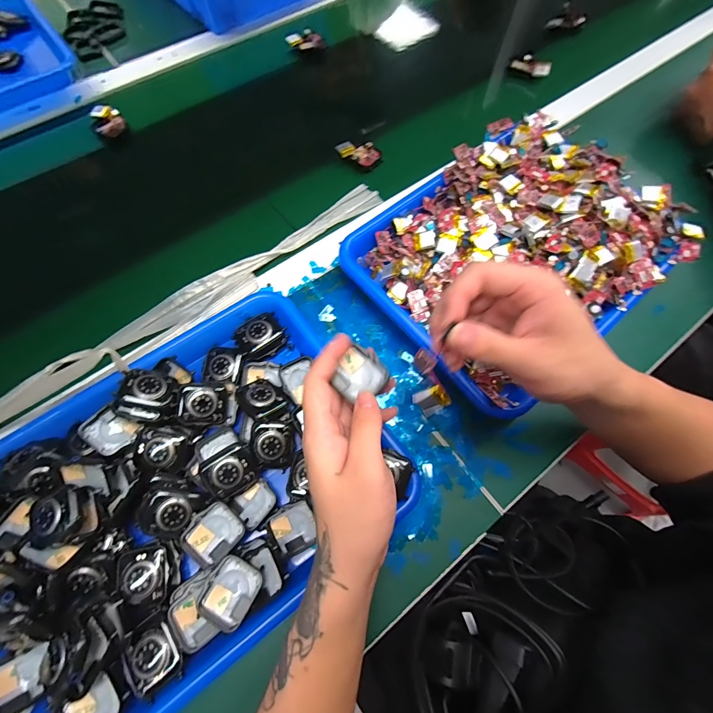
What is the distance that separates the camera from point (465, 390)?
12.50 inches

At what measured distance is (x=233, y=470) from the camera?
0.276 m

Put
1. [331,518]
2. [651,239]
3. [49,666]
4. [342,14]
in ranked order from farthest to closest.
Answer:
[342,14] → [651,239] → [49,666] → [331,518]

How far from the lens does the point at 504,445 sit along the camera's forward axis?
33.0 centimetres

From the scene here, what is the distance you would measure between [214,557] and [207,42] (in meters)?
0.721

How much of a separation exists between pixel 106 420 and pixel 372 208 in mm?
366

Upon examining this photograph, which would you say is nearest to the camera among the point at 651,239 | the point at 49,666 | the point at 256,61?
the point at 49,666

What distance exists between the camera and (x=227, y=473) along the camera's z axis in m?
0.273

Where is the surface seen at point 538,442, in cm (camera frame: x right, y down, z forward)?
(17.3, 8.4, 32.7)

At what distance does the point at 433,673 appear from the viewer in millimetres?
316

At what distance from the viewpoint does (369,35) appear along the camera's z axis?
3.603 feet

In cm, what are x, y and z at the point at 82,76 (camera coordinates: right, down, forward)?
(-39.9, -40.5, 49.6)

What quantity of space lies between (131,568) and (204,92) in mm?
655

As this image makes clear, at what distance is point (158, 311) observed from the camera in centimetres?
34.2

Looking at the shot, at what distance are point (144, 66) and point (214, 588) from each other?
68.8 centimetres

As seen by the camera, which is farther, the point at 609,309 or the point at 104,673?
the point at 609,309

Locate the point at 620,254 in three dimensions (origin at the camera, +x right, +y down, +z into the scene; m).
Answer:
(0.264, -0.101, 0.354)

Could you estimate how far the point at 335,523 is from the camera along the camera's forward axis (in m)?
0.192

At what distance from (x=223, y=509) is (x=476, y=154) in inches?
18.16

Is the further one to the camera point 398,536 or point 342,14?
point 342,14

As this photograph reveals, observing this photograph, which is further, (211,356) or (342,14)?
(342,14)

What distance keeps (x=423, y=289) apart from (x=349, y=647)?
0.954 ft

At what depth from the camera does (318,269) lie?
389mm
